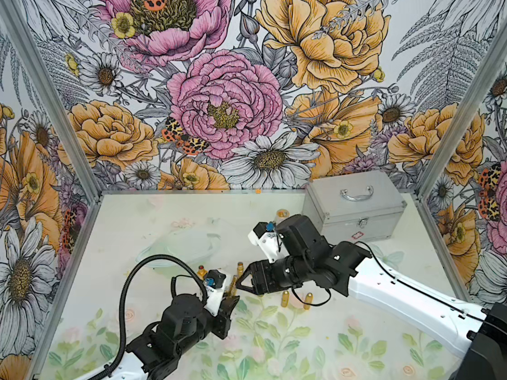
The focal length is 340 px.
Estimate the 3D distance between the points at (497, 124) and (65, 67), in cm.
116.7
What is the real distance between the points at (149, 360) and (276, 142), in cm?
76.8
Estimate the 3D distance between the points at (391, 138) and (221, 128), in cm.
54.6
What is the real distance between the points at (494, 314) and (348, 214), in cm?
56.3
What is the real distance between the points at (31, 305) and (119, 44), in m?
0.719
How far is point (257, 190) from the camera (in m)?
1.283
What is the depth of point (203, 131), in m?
1.079
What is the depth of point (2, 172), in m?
0.803
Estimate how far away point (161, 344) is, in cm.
64.8
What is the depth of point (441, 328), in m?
0.466
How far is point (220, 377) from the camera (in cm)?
83.9
